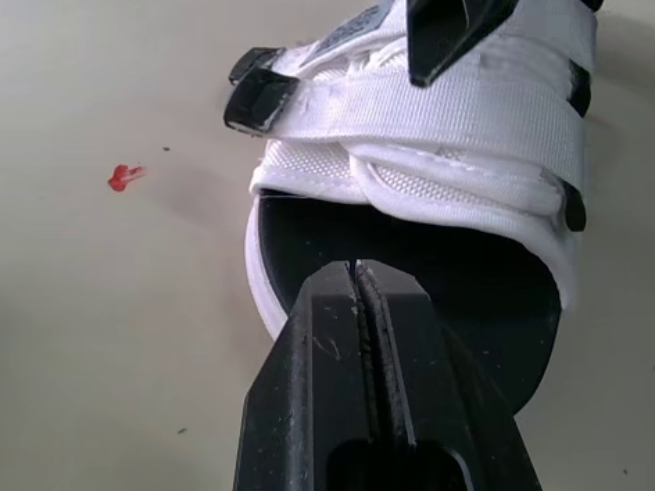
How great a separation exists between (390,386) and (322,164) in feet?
0.29

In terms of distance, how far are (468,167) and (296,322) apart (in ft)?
0.22

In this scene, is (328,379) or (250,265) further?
(250,265)

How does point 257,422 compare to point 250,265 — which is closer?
point 257,422

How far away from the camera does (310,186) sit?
142 millimetres

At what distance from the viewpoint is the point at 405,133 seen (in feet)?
0.41

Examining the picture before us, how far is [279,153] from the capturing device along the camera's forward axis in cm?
14.6

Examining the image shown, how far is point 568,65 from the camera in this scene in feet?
0.49

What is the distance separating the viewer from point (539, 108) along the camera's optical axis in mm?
134

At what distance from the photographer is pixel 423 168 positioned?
5.00 inches

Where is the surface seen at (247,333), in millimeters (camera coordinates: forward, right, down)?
(150, -22, 24)

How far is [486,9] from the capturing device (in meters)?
0.11

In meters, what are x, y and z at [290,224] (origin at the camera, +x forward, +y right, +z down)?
(0.147, -0.010, -0.006)

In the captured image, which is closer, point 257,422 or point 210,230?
point 257,422

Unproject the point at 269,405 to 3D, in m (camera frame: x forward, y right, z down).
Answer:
(0.064, -0.007, 0.019)

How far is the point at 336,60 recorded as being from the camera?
5.77 inches

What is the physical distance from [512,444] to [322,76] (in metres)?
0.11

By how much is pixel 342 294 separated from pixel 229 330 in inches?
3.13

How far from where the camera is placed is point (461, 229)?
5.81 inches

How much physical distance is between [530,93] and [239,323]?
0.10 meters
